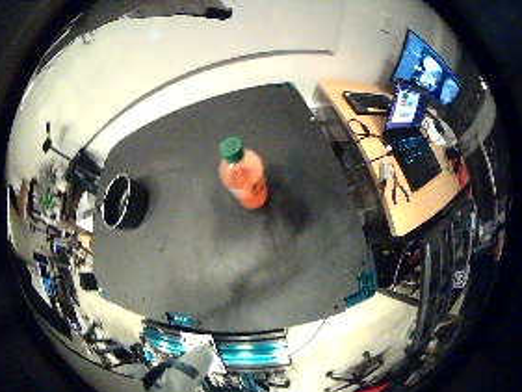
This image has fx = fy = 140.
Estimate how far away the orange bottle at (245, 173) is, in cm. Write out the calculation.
True size ≈ 7.1 cm
Opposite edges: (220, 173), (264, 173)
Size in the image = 264 - 220 = 44 px
Distance from the camera = focal length × true size / size in the image = 140 × 7.1 / 44 = 22.6 cm
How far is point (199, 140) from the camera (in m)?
0.49
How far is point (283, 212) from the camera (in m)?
0.36
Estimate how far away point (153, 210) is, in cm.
41.3
